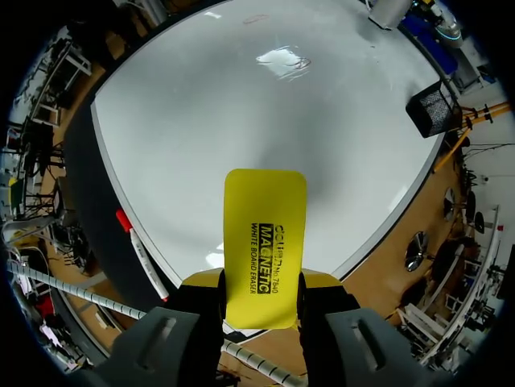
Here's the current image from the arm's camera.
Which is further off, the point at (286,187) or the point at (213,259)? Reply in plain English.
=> The point at (213,259), by depth.
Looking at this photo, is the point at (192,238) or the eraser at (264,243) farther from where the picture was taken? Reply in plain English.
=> The point at (192,238) sits farther back.
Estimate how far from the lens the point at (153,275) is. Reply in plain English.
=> Depth: 19.4 cm.
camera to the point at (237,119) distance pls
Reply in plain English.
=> About 19.6 cm from the camera.
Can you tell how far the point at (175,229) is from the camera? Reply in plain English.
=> Looks like 19.7 cm.
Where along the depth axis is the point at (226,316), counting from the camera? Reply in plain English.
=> Roughly 8.5 cm from the viewpoint.
